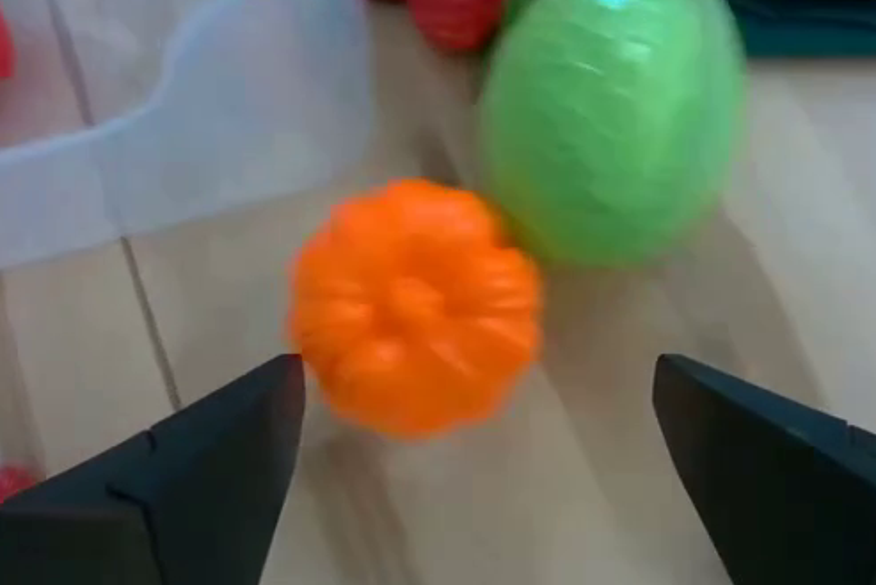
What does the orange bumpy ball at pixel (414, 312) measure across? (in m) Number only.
0.043
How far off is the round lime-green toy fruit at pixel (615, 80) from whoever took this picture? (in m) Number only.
0.105
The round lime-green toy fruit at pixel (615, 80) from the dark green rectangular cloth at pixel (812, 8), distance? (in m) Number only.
0.075
